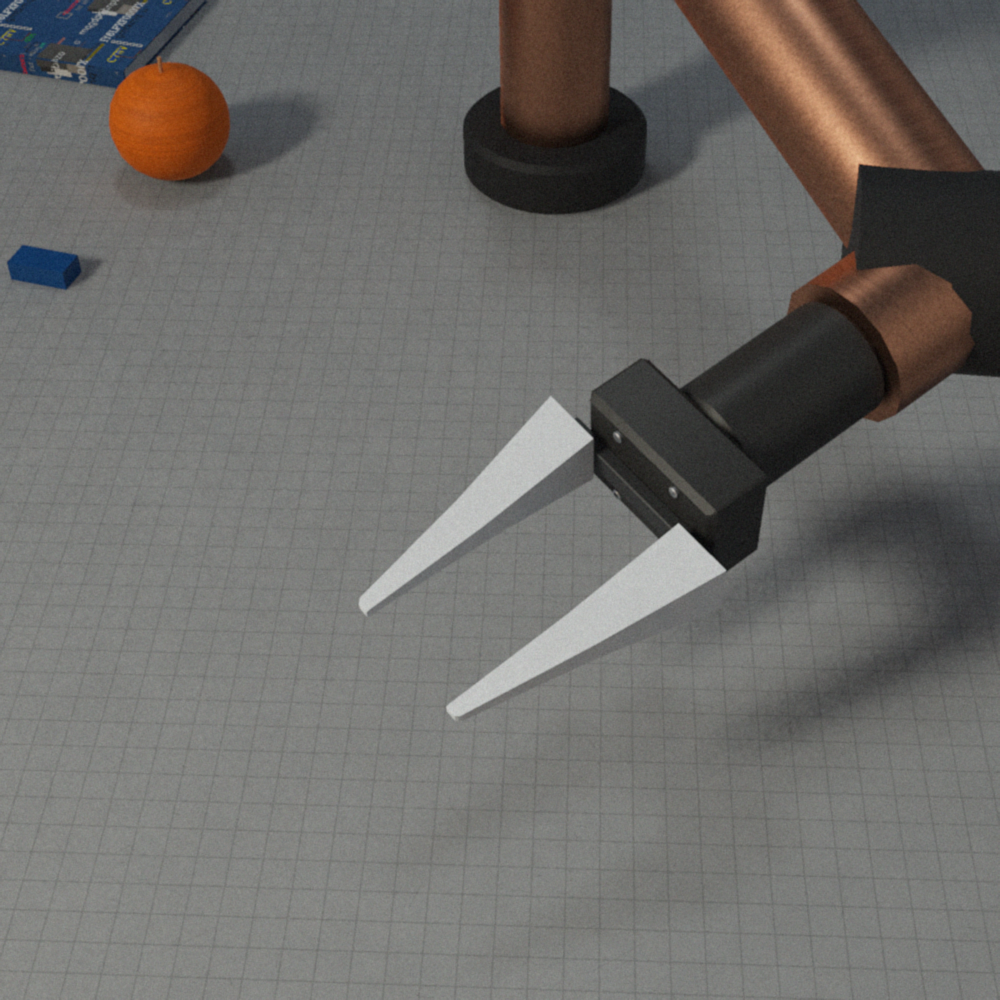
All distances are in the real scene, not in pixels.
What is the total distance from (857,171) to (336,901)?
383 mm

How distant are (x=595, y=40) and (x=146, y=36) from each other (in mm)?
368

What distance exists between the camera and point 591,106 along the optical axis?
1031 mm

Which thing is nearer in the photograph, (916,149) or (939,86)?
(916,149)

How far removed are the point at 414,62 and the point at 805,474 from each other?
0.485m

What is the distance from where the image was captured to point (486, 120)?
106.8 cm

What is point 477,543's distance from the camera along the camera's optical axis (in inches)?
26.83

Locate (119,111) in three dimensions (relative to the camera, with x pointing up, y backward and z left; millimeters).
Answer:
(241, -1046, 236)

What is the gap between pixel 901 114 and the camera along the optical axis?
2.412 feet

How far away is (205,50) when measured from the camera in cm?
120.9

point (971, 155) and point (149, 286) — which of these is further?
point (149, 286)

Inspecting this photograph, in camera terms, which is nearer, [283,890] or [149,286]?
[283,890]

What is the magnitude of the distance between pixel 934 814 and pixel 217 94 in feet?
2.071

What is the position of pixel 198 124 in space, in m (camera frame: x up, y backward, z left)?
(0.233, -1.044, 0.187)

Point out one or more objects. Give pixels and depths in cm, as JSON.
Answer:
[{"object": "block", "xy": [44, 267], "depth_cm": 99.8}]

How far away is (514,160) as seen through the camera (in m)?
1.033

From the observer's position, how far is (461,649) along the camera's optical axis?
31.20 inches

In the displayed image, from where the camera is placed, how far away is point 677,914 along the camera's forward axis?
0.687 metres
